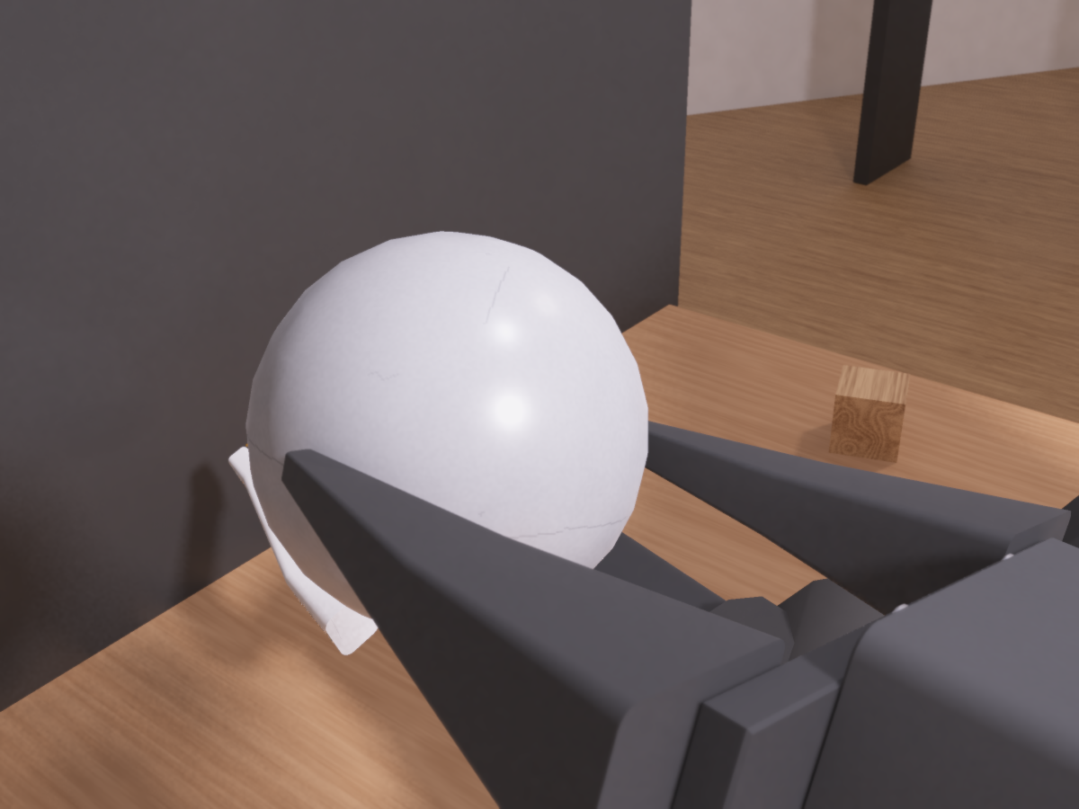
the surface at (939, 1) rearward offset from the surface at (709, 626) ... 381 cm.
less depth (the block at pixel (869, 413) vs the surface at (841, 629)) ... The surface at (841, 629).
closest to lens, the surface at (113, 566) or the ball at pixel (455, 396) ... The ball at pixel (455, 396).
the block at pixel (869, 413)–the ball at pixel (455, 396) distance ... 53 cm.
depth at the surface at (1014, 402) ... 216 cm.
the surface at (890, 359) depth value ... 231 cm.
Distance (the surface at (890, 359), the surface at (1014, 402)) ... 25 cm.
